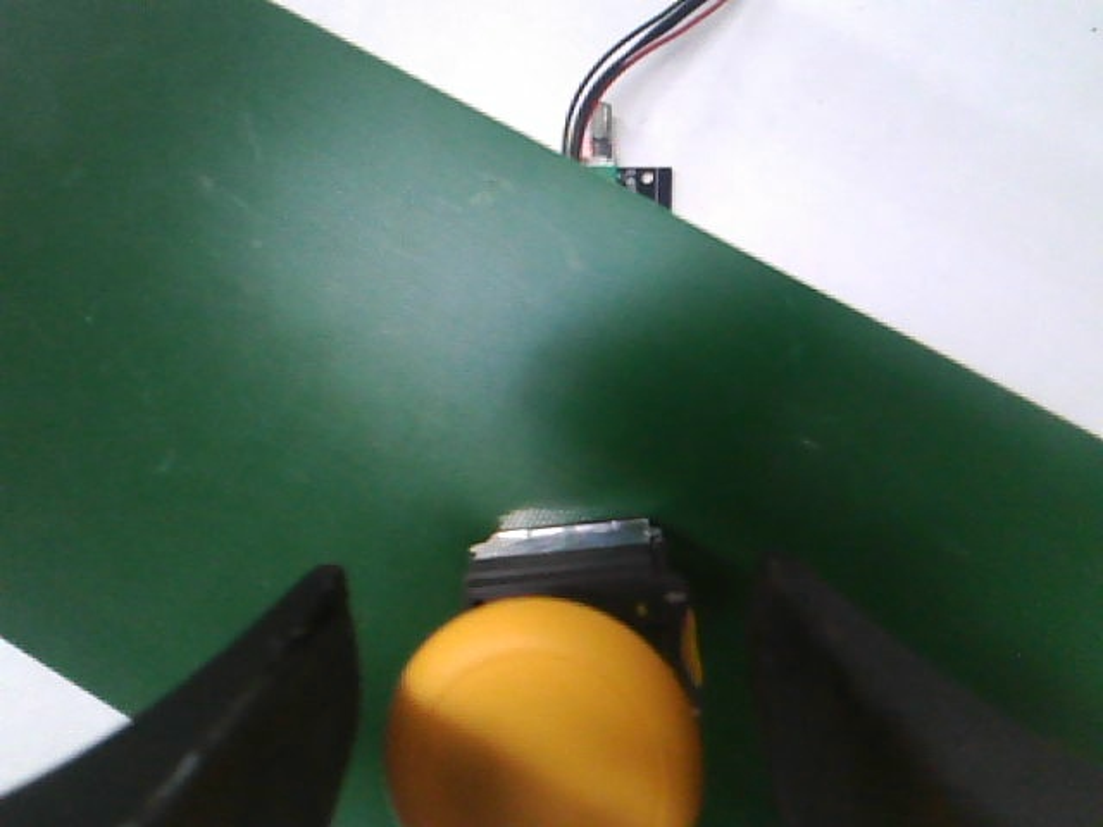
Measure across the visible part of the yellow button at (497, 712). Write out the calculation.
Actual span ≈ 3.8 cm
Endpoints: (392, 712), (691, 712)
Span in pixels = 691 − 392 = 299 px
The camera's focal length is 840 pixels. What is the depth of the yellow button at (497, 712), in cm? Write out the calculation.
Distance = focal length × actual span / span in pixels = 840 × 3.8 / 299 = 10.7 cm
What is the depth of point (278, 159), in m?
0.170
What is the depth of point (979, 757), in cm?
6.9
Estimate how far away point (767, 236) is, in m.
0.224
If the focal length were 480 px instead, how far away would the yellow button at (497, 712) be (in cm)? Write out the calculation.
Distance = focal length × actual span / span in pixels = 480 × 3.8 / 299 = 6.1 cm
